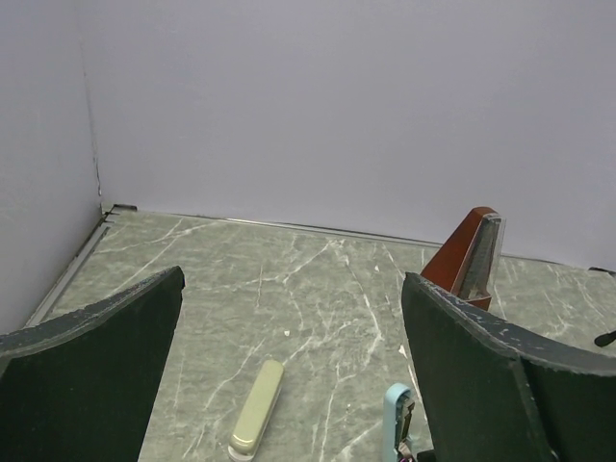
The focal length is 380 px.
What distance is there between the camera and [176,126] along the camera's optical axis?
68.3 centimetres

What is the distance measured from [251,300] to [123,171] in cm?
37.1

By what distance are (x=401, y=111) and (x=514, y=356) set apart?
683mm

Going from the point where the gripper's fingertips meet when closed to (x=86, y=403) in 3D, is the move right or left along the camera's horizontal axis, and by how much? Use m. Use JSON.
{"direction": "left", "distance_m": 0.044}

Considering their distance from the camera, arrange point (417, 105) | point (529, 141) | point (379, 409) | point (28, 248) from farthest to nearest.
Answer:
point (529, 141) → point (417, 105) → point (28, 248) → point (379, 409)

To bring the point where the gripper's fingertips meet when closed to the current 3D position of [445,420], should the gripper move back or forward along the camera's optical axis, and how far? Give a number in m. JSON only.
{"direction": "back", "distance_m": 0.048}

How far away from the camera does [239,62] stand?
2.068ft

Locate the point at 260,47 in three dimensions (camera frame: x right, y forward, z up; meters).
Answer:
(-0.077, 0.620, 0.307)

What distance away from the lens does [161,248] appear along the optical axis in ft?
2.17

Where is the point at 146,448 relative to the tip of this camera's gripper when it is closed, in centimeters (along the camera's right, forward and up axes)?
(-16.2, 24.2, -20.8)

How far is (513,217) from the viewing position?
32.78 inches

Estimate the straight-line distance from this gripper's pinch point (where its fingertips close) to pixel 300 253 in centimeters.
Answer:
57.6

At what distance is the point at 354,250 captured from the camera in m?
0.77

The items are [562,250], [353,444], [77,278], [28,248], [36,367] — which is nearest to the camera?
[36,367]

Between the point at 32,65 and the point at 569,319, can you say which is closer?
the point at 32,65

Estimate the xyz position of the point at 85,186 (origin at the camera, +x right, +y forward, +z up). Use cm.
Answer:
(-39.6, 66.7, 8.4)

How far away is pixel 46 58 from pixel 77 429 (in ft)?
1.97

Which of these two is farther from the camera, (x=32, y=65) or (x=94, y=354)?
(x=32, y=65)

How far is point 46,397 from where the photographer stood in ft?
0.23

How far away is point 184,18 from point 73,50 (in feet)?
0.58

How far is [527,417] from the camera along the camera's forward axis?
0.211ft

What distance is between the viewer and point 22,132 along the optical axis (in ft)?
1.56

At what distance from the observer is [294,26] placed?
0.60 meters

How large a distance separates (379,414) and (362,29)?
22.79 inches

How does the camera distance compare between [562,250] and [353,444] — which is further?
[562,250]

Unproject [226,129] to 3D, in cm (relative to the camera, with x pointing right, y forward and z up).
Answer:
(-14.7, 69.3, 19.1)

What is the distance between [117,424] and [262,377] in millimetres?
353
